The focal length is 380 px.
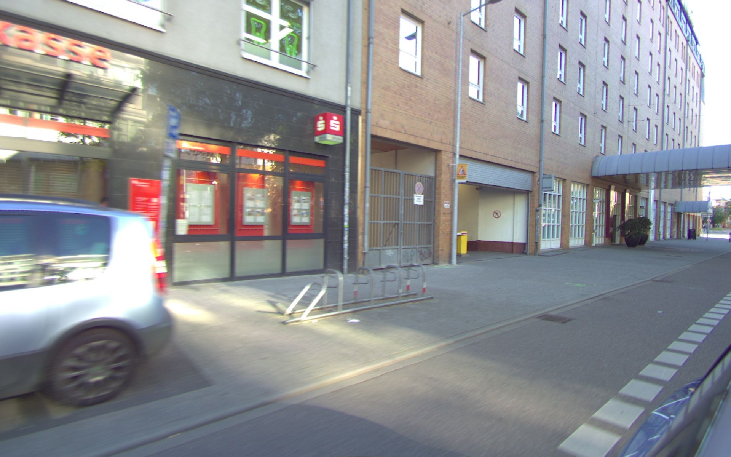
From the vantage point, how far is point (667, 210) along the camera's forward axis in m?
38.9

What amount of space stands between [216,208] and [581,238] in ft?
71.6

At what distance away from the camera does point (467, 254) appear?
16.3 m

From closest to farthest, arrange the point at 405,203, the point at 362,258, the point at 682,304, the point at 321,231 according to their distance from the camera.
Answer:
the point at 682,304 < the point at 321,231 < the point at 362,258 < the point at 405,203

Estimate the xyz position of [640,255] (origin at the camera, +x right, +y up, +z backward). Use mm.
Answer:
(13405, -1427, -18065)

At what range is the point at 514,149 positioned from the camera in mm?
16560

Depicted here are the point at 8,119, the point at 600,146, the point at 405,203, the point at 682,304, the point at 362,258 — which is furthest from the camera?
the point at 600,146

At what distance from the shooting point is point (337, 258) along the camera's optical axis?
10.2 meters

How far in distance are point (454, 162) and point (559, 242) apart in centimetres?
1109

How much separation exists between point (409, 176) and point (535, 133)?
780 cm

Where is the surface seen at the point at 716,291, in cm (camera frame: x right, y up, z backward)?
(865, -157, -919)

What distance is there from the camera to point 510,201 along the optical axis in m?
18.9

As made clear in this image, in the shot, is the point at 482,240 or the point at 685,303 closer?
the point at 685,303

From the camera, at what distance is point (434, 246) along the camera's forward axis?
44.0ft

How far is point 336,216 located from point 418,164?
5.22 metres

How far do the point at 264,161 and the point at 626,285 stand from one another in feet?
32.8

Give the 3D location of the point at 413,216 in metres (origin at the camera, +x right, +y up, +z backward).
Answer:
(1.97, 0.25, -14.09)

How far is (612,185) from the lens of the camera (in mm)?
25739

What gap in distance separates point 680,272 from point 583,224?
10.8 metres

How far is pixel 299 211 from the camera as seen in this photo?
9774 millimetres

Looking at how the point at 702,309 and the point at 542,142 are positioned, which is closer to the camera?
the point at 702,309

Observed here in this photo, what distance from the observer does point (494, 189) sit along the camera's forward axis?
1910cm

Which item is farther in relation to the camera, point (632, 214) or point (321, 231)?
point (632, 214)
